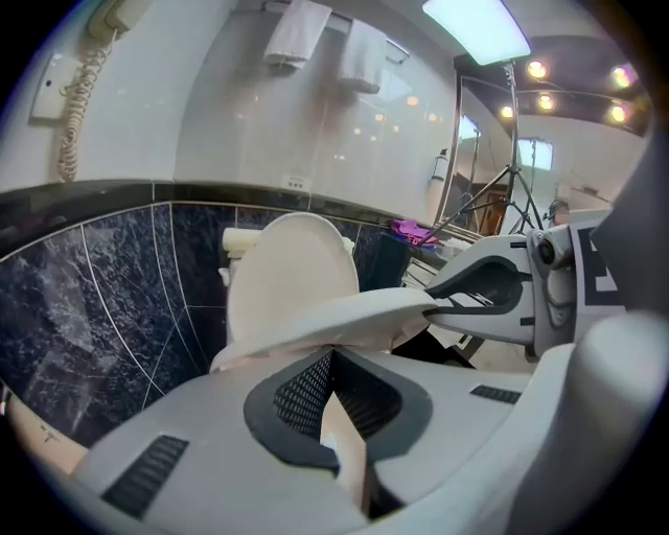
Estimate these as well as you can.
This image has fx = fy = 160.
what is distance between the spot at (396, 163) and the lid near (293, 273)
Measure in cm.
61.2 centimeters
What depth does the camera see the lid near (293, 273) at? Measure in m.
0.389 meters
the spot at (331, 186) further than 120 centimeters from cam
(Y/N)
N
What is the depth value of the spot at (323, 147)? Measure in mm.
462 millimeters
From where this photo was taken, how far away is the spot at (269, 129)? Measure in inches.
15.0 inches
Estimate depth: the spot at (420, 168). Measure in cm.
61.8 centimeters
